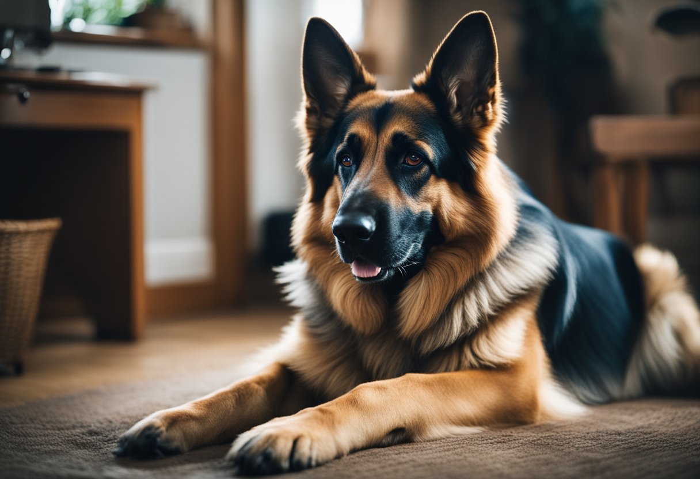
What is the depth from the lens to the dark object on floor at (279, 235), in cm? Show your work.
Opposite edges: (277, 211), (276, 266)
Real size across the view ≈ 35.0 cm
Size in the image = √((277 - 276)² + (266 - 211)²) = 55 px
Focal length ≈ 740 px
Distance = focal length · real size / size in the image = 740 · 35.0 / 55 = 470.9 cm
